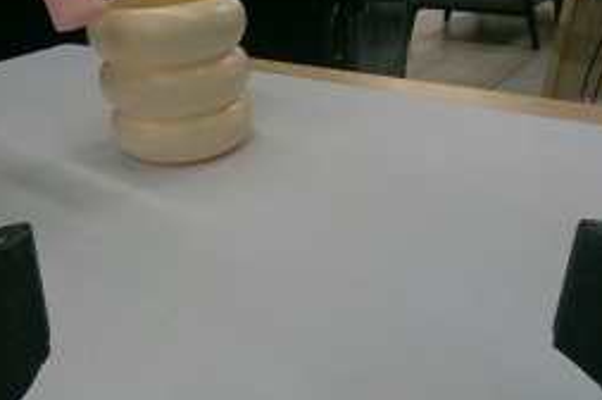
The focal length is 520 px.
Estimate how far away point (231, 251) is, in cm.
26.5
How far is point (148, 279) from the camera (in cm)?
25.0
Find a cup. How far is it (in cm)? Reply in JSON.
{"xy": [174, 77], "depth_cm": 31.8}
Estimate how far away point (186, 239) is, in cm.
27.6
